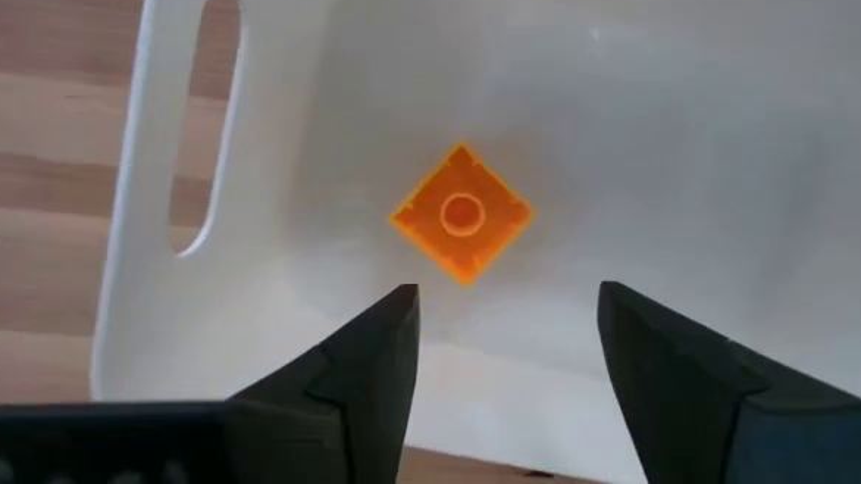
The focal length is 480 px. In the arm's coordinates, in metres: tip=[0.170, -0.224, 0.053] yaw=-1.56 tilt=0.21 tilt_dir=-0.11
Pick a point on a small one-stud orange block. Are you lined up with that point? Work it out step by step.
Small one-stud orange block: at (460, 218)
Where the gripper would land: (498, 258)
Offset right in the picture ~ -0.012 m
Offset up in the picture ~ 0.013 m
Picture right, in the arm's axes = (cos(yaw), sin(yaw)) = (cos(-1.56), sin(-1.56)) = (0.011, -1.000)
Picture up, in the arm's axes = (-sin(yaw), cos(yaw)) = (1.000, 0.011)
Move = offset right * picture right + offset up * picture up = -0.012 * (0.011, -1.000) + 0.013 * (1.000, 0.011) = (0.013, 0.012) m
Target = tip + move = (0.170, -0.224) + (0.013, 0.012) = (0.183, -0.212) m
Distance to move = sqrt(0.013**2 + 0.012**2) = 0.018 m
Lined up (within 0.02 m)? 0.018 < 0.02, so yes
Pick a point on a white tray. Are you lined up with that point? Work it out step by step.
White tray: at (695, 130)
Where the gripper would land: (498, 258)
Offset right in the picture ~ 0.072 m
Offset up in the picture ~ 0.041 m
Picture right, in the arm's axes = (cos(yaw), sin(yaw)) = (cos(-1.56), sin(-1.56)) = (0.011, -1.000)
Picture up, in the arm's axes = (-sin(yaw), cos(yaw)) = (1.000, 0.011)
Move = offset right * picture right + offset up * picture up = 0.072 * (0.011, -1.000) + 0.041 * (1.000, 0.011) = (0.042, -0.072) m
Target = tip + move = (0.170, -0.224) + (0.042, -0.072) = (0.212, -0.296) m
Distance to move = sqrt(0.042**2 + (-0.072)**2) = 0.083 m
Lined up (within 0.02 m)? 0.083 >= 0.02, so no
